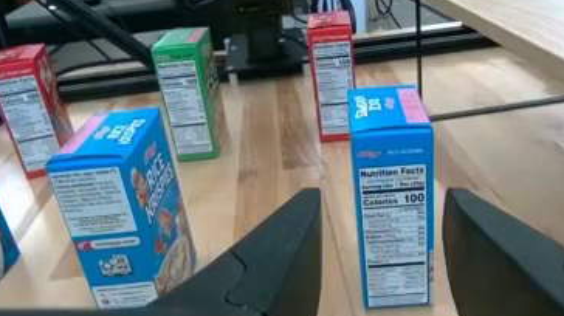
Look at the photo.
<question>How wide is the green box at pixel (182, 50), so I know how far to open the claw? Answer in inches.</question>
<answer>2.1 in</answer>
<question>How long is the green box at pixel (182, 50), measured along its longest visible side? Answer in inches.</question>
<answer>5.2 in</answer>
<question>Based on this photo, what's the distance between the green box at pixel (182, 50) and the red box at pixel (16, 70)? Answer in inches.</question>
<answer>6.5 in</answer>
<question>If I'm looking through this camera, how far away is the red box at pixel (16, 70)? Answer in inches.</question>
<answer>19.0 in</answer>
